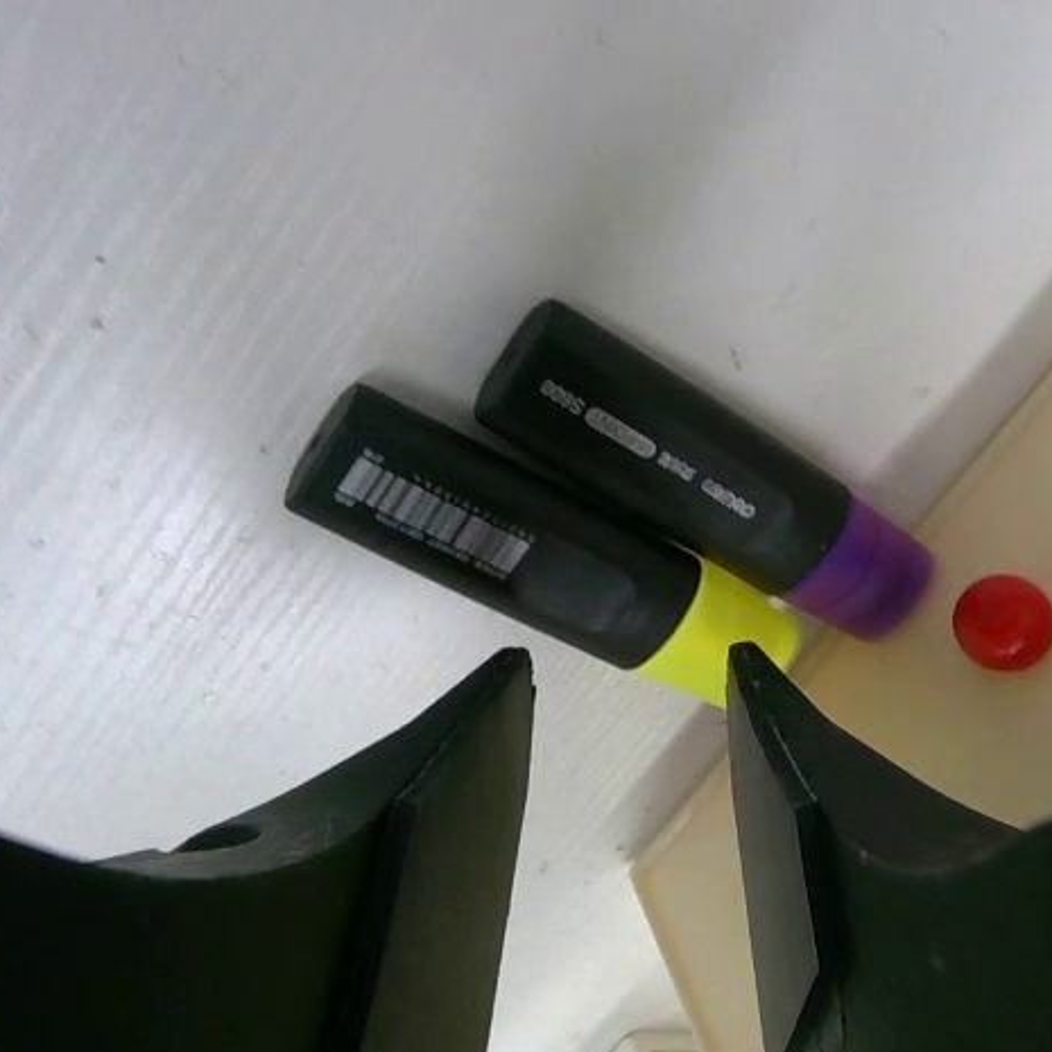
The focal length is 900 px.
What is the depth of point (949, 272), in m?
0.174
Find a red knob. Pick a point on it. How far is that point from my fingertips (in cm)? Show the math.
Where the fingertips would meet: pixel (629, 665), depth: about 14.9 cm
Red knob: pixel (1005, 623), depth: about 17.1 cm
Ahead = object depth - fingertip depth = 17.1 - 14.9 = 2.2 cm
Right of the fingertips: about 7.1 cm
Down from the fingertips: about -0.5 cm
Distance = sqrt(ahead^2 + right^2 + down^2) = sqrt(2.2^2 + 7.1^2 + (-0.5)^2) = 7.4 cm
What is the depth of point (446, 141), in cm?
12.9
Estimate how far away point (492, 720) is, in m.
0.114
